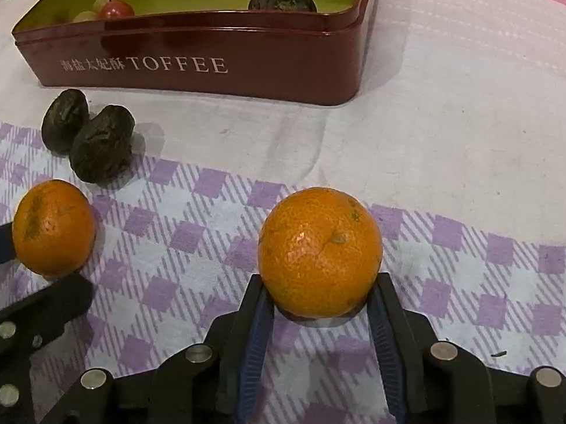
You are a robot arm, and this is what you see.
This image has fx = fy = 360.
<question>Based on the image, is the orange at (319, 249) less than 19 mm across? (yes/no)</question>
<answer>No</answer>
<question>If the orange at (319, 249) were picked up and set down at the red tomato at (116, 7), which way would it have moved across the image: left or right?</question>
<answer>Left</answer>
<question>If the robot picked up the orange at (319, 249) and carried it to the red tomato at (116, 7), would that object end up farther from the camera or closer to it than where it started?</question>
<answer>Farther</answer>
